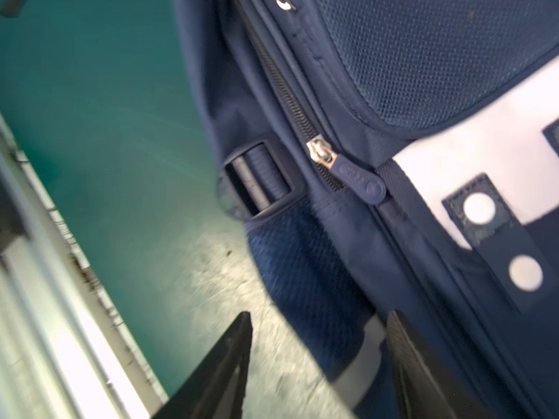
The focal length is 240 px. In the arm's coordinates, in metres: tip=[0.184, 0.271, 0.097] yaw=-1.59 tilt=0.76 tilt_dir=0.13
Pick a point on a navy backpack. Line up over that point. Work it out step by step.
Navy backpack: at (433, 130)
Where the gripper would land: (330, 309)
Error right in the image ~ 0.058 m
Error up in the image ~ 0.088 m
Image right, in the arm's axes = (cos(yaw), sin(yaw)) = (cos(-1.59), sin(-1.59)) = (-0.019, -1.000)
Image up, in the arm's axes = (-sin(yaw), cos(yaw)) = (1.000, -0.019)
Move = error right * image right + error up * image up = 0.058 * (-0.019, -1.000) + 0.088 * (1.000, -0.019) = (0.087, -0.060) m
Target = tip + move = (0.184, 0.271) + (0.087, -0.060) = (0.271, 0.211) m
Distance to move = sqrt(0.087**2 + (-0.060)**2) = 0.106 m
Lined up before moving (within 0.02 m)? 0.106 >= 0.02, so no
